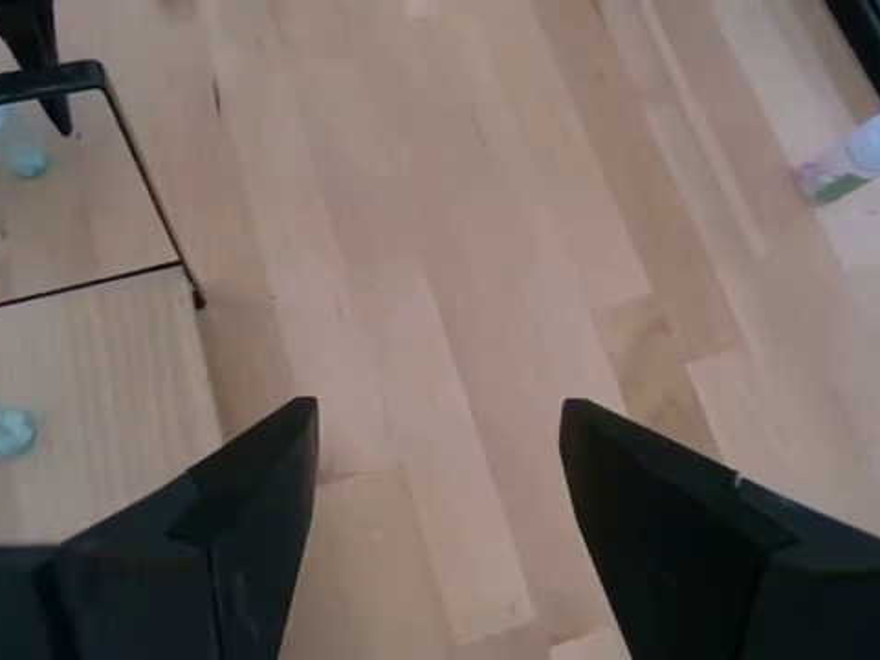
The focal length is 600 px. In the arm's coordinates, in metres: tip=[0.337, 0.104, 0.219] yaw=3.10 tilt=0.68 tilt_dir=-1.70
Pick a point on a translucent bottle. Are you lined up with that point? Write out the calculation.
Translucent bottle: pixel (2, 134)
Going straight down, the gripper lands at: (370, 491)
Error right in the picture ≈ -0.204 m
Error up in the picture ≈ 0.180 m
Picture right, in the arm's axes = (cos(yaw), sin(yaw)) = (cos(3.10), sin(3.10)) = (-0.999, 0.042)
Picture up, in the arm's axes = (-sin(yaw), cos(yaw)) = (-0.042, -0.999)
Move = error right × picture right + error up × picture up = -0.204 × (-0.999, 0.042) + 0.180 × (-0.042, -0.999) = (0.196, -0.188) m
New position = tip + move = (0.337, 0.104) + (0.196, -0.188) = (0.533, -0.084) m
Distance to move = √(0.196² + (-0.188)²) = 0.272 m
Lined up (within 0.02 m)? 0.272 ≥ 0.02, so no
